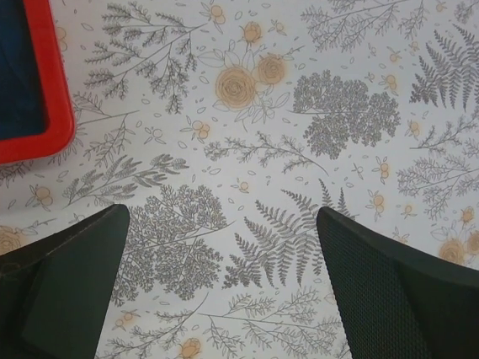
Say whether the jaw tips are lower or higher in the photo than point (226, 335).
higher
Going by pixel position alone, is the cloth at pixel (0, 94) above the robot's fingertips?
yes
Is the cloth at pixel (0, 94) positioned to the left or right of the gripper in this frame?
left
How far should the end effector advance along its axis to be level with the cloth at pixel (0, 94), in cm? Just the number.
11.5
